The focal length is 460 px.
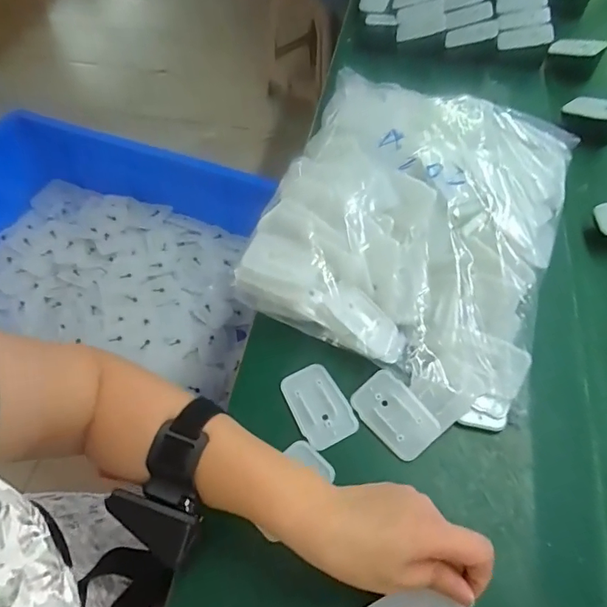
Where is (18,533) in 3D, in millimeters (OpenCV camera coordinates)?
(-119, 96, 190)

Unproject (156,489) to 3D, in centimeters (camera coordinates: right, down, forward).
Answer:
(-9.9, 12.5, 30.6)

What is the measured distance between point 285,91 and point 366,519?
63.71 inches

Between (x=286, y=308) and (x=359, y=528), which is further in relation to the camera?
(x=286, y=308)

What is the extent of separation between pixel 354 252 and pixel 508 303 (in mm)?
135

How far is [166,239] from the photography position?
754 millimetres

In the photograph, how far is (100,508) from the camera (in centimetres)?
41.9

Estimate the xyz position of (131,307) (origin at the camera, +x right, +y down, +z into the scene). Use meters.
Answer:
(-0.252, 0.006, 0.670)

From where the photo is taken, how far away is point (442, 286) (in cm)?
39.6

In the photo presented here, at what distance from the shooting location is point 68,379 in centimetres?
29.2

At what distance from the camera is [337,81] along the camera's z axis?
1.786 feet

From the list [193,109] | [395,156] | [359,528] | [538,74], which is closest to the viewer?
[359,528]

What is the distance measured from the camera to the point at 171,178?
74.6cm

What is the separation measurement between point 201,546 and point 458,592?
6.97 inches

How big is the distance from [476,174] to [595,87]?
33.1 centimetres

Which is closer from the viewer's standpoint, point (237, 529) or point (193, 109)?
point (237, 529)

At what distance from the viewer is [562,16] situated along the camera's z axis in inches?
26.26

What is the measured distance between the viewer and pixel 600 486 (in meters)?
0.349

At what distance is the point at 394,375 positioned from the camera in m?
0.387

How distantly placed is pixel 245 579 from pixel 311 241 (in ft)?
0.880

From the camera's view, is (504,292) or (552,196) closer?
(504,292)

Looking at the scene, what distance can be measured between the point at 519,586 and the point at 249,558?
0.189m

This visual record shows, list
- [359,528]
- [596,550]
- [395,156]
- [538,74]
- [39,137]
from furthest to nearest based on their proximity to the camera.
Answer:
[39,137] → [538,74] → [395,156] → [596,550] → [359,528]
